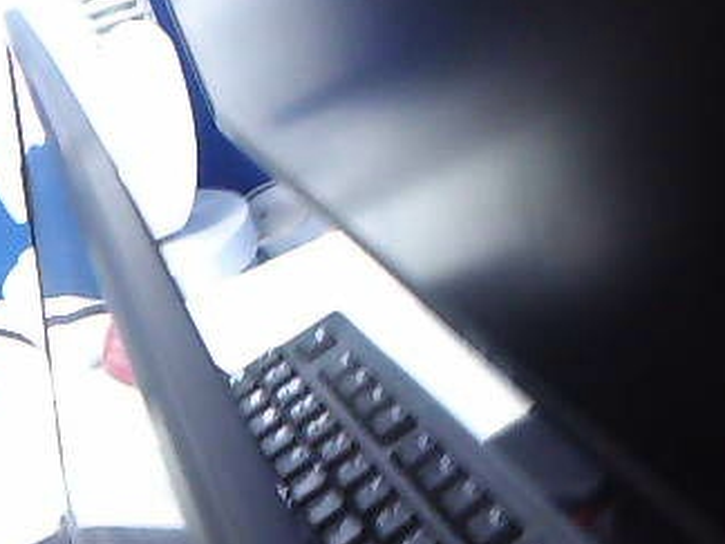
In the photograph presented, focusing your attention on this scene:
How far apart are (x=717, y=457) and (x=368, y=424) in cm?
26.7

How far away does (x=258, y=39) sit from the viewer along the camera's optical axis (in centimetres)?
37.4

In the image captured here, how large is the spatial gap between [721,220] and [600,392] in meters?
0.07

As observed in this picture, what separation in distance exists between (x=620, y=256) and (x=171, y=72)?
532mm

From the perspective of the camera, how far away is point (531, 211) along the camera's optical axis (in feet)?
0.69

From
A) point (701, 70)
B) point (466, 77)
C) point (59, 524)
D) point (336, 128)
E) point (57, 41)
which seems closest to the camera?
point (701, 70)

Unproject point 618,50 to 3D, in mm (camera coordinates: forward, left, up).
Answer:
(154, -38, 33)

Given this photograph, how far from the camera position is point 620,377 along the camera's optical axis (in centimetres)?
20.3

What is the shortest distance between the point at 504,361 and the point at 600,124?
11.1cm

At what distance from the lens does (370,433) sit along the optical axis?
43.3 centimetres

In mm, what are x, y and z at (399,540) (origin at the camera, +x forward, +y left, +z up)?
(372, -13, -98)

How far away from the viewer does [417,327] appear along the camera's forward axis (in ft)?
1.80

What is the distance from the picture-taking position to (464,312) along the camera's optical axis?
0.28 metres

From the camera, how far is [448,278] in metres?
0.28

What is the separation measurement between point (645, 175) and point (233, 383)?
0.37 meters

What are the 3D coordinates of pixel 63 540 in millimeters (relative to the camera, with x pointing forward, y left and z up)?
(465, 138, -124)

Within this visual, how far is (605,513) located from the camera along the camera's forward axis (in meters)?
0.37

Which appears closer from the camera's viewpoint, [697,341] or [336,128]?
[697,341]

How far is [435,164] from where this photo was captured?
253 millimetres

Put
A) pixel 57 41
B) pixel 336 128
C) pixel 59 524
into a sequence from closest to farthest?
pixel 336 128, pixel 59 524, pixel 57 41

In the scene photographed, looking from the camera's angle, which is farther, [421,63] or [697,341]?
[421,63]

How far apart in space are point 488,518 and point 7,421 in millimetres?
333

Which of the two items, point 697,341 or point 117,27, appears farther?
point 117,27
